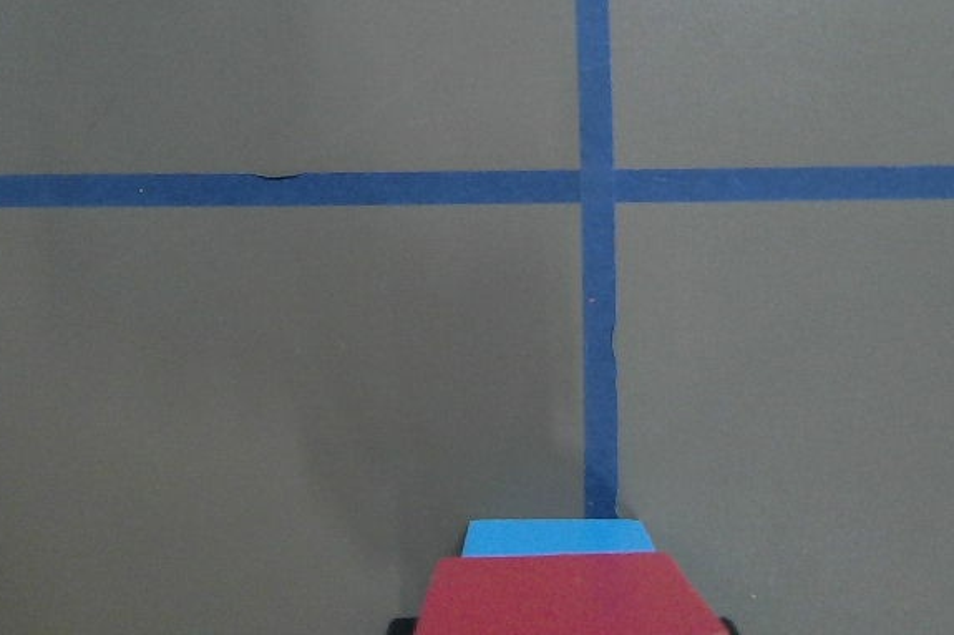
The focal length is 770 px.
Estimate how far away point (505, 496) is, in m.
0.225
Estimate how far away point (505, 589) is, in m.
0.158
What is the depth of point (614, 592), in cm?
15.5
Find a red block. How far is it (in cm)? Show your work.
Location: (632, 592)
Edges: (428, 593), (696, 593)
Apparent size = 696 - 428 = 268 px
Real size ≈ 5.4 cm
Depth = focal length · real size / apparent size = 770 · 5.4 / 268 = 15.5 cm
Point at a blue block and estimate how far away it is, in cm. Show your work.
Location: (493, 536)
Edges: (467, 538), (649, 538)
Apparent size = 649 - 467 = 182 px
Real size ≈ 5.1 cm
Depth = focal length · real size / apparent size = 770 · 5.1 / 182 = 21.6 cm
